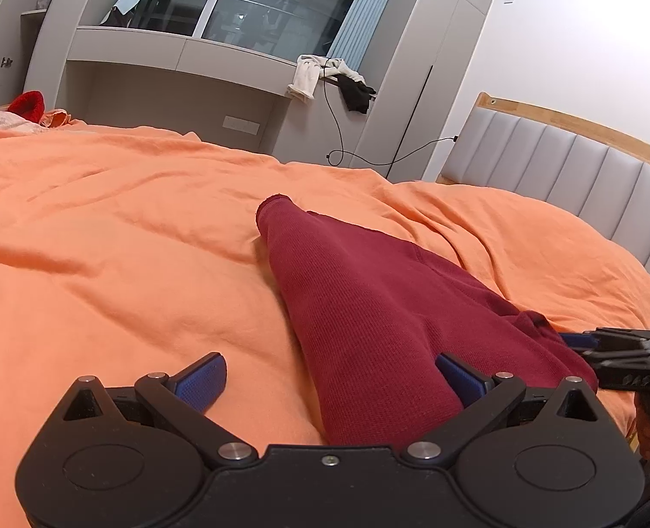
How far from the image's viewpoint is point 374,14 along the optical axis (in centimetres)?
184.0

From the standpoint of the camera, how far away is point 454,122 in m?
1.898

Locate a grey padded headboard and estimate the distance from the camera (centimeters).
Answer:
[563, 165], 96.3 centimeters

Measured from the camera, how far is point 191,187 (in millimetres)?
334

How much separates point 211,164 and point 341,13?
264.8 centimetres

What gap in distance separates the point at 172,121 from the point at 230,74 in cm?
69.9

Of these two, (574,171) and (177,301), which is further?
(574,171)

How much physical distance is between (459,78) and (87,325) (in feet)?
7.847

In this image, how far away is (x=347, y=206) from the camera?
19.14 inches

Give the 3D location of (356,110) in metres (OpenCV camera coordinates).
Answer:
(0.180, -0.912, 1.743)

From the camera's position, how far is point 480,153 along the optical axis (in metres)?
1.355

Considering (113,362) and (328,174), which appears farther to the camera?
(328,174)

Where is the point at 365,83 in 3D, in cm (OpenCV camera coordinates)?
(24.0, -112.3, 175.9)

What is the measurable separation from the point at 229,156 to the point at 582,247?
0.715m

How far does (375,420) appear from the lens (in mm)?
110

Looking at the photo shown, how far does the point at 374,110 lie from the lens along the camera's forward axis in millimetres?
1790

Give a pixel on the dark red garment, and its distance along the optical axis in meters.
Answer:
(370,311), 0.149 meters

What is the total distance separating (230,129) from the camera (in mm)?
2074

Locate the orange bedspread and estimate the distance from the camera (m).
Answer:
(124, 259), 0.198 m

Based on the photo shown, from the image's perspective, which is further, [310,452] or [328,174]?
[328,174]
